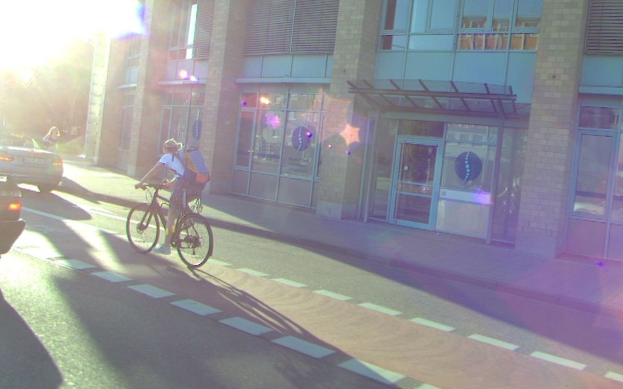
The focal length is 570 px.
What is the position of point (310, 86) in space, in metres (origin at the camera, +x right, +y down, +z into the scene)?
(-0.01, -3.06, 16.88)

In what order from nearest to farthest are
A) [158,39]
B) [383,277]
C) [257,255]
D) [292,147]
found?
[383,277], [257,255], [292,147], [158,39]

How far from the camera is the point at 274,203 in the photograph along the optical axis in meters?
17.7

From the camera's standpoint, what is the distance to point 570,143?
1166cm

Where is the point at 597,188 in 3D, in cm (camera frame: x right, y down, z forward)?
(627, -11, 1192)

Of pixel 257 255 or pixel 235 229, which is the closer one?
pixel 257 255

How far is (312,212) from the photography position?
53.2 ft

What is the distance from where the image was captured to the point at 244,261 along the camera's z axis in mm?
9002

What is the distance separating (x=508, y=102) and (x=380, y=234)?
4.20 metres

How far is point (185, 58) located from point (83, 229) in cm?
1472

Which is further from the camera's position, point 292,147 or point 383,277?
point 292,147

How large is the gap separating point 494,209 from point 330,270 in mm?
5361

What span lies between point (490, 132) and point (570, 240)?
305 centimetres

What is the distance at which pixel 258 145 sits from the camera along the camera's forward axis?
1849cm

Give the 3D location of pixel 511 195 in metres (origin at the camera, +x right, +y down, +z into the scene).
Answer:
(4.70, 0.03, 13.00)

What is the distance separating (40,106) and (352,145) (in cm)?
8095

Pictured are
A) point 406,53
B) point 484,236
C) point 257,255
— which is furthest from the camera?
point 406,53

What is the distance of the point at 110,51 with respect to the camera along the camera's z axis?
27.3m

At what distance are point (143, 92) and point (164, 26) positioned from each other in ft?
8.57

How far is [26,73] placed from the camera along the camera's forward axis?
23187mm

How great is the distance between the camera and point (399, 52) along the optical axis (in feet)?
48.8

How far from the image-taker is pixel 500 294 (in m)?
8.63

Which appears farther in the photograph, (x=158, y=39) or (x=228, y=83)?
(x=158, y=39)
